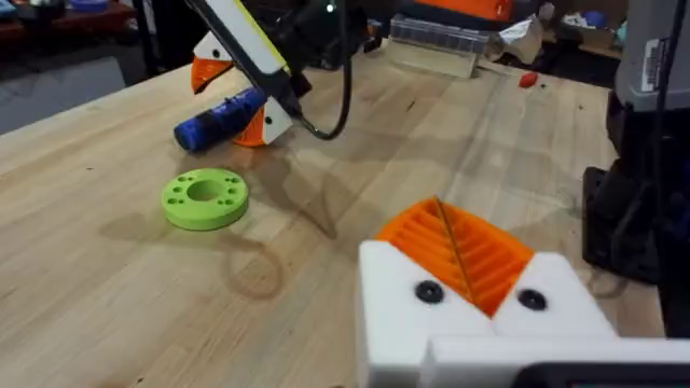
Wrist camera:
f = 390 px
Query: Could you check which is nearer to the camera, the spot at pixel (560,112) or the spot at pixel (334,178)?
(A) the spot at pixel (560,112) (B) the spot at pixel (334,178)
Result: B
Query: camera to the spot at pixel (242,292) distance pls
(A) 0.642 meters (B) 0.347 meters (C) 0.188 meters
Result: B
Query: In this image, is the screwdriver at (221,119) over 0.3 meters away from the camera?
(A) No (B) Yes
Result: B
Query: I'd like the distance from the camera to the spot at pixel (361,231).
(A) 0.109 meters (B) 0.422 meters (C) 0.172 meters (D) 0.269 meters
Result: B
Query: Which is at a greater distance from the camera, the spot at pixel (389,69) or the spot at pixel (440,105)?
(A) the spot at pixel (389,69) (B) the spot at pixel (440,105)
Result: A
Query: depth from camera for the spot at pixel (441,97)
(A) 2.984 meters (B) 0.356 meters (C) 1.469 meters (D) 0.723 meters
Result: D
